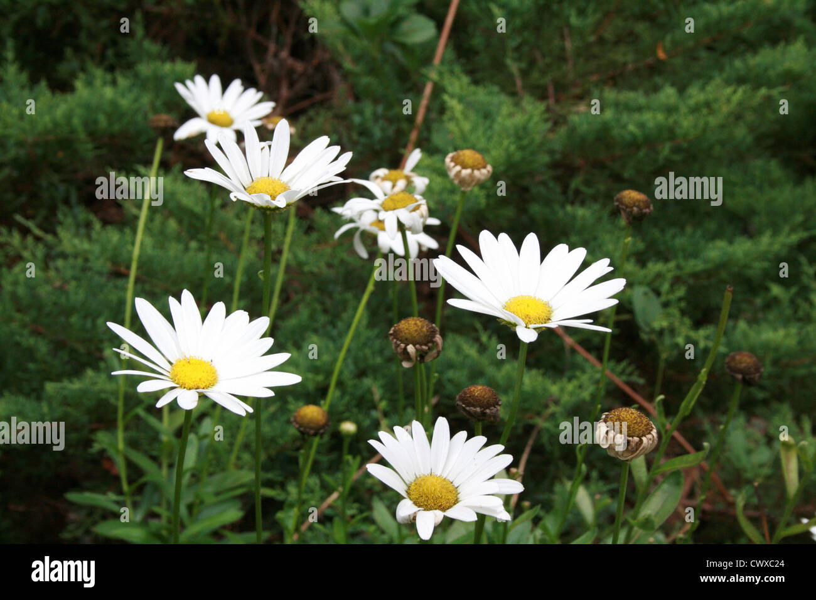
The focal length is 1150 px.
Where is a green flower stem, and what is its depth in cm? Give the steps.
Location: (129, 314)
Edge pixels: (125, 503), (158, 140)
Span in pixels = sqrt((158 - 125)^2 + (503 - 140)^2) = 364 px
True span: about 17.1 cm
Distance = focal length * true span / span in pixels = 1150 * 17.1 / 364 = 54.0 cm
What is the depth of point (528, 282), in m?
0.416
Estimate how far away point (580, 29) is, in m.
0.761
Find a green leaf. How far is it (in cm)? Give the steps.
Location: (660, 504)
Edge pixels: (634, 542), (681, 472)
Span in pixels = sqrt((681 - 634)^2 + (542 - 472)^2) = 84 px
True span: about 3.4 cm
Distance = focal length * true span / span in pixels = 1150 * 3.4 / 84 = 46.5 cm
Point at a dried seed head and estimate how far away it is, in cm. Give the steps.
Location: (626, 433)
Edge pixels: (595, 426), (657, 441)
Span in pixels = sqrt((657 - 595)^2 + (441 - 426)^2) = 64 px
True span: about 2.2 cm
Distance = focal length * true span / span in pixels = 1150 * 2.2 / 64 = 39.5 cm
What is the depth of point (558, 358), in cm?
69.1
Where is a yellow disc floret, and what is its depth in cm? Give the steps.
Location: (432, 493)
Edge pixels: (408, 489), (457, 497)
Span in pixels = sqrt((457 - 408)^2 + (497 - 489)^2) = 50 px
True span: about 1.8 cm
Distance = focal length * true span / span in pixels = 1150 * 1.8 / 50 = 41.4 cm
